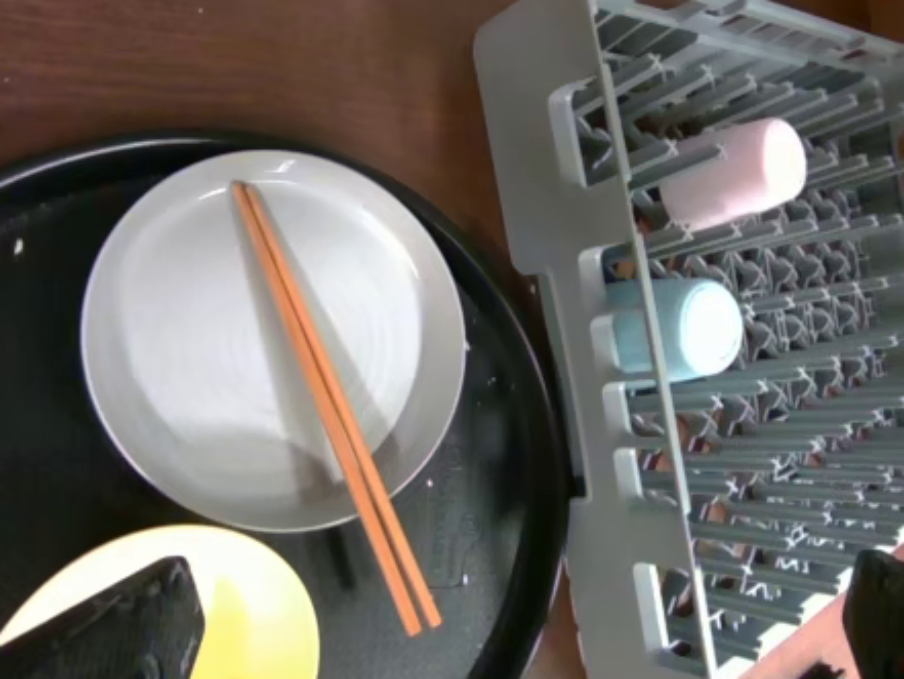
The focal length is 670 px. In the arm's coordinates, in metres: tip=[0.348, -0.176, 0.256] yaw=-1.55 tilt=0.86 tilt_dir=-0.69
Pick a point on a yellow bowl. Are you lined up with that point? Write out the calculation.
Yellow bowl: at (255, 663)
Spot straight below the gripper: (182, 498)
Offset right in the picture ≈ 0.036 m
Offset up in the picture ≈ -0.075 m
Picture right, in the arm's axes = (cos(yaw), sin(yaw)) = (cos(-1.55), sin(-1.55)) = (0.021, -1.000)
Picture up, in the arm's axes = (-sin(yaw), cos(yaw)) = (1.000, 0.021)
Move = offset right · picture right + offset up · picture up = 0.036 · (0.021, -1.000) + (-0.075) · (1.000, 0.021) = (-0.074, -0.038) m
New position = tip + move = (0.348, -0.176) + (-0.074, -0.038) = (0.274, -0.214) m
Length of the move = √((-0.074)² + (-0.038)²) = 0.083 m
Lined up (within 0.02 m)? 0.083 ≥ 0.02, so no
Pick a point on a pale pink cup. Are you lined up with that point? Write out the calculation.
Pale pink cup: at (747, 181)
Spot straight below the gripper: (182, 498)
Offset right in the picture ≈ 0.321 m
Offset up in the picture ≈ 0.208 m
Picture right, in the arm's axes = (cos(yaw), sin(yaw)) = (cos(-1.55), sin(-1.55)) = (0.021, -1.000)
Picture up, in the arm's axes = (-sin(yaw), cos(yaw)) = (1.000, 0.021)
Move = offset right · picture right + offset up · picture up = 0.321 · (0.021, -1.000) + 0.208 · (1.000, 0.021) = (0.215, -0.317) m
New position = tip + move = (0.348, -0.176) + (0.215, -0.317) = (0.563, -0.493) m
Length of the move = √(0.215² + (-0.317)²) = 0.383 m
Lined up (within 0.02 m)? 0.383 ≥ 0.02, so no
